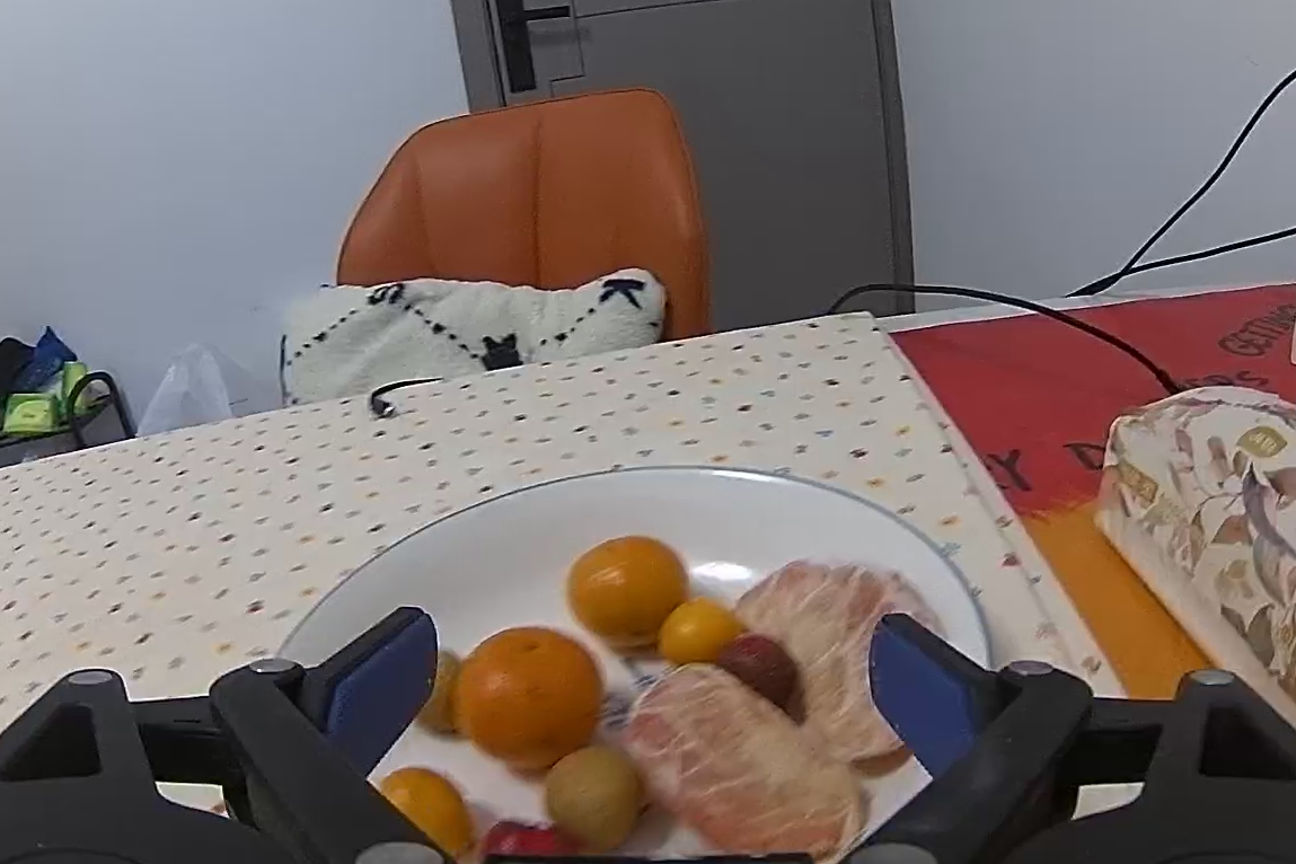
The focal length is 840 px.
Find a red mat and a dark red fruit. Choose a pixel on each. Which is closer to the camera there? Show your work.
Red mat: pixel (1019, 364), depth ≈ 45.0 cm
Dark red fruit: pixel (761, 667), depth ≈ 22.7 cm
Depths: 22.7 < 45.0
Closer to the camera: dark red fruit
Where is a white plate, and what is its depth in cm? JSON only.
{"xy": [444, 545], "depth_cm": 29.9}
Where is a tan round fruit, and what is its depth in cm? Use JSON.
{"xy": [591, 792], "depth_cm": 19.5}
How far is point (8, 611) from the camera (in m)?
0.35
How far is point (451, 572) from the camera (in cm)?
29.5
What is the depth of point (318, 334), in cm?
92.7
